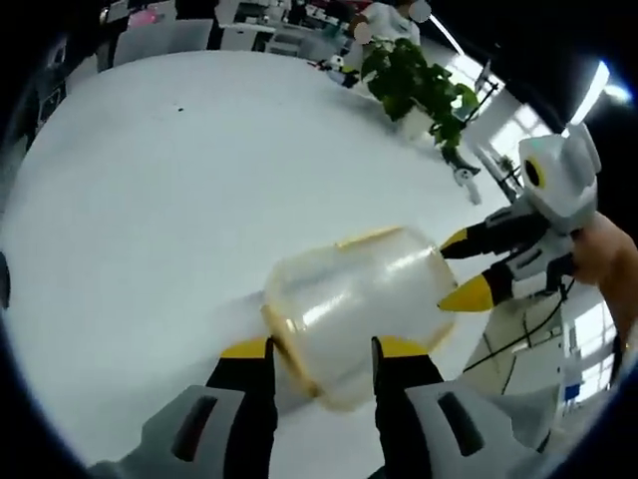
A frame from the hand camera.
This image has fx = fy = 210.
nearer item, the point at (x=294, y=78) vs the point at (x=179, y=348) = point at (x=179, y=348)
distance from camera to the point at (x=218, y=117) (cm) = 28
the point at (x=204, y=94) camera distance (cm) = 31
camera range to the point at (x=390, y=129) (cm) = 56
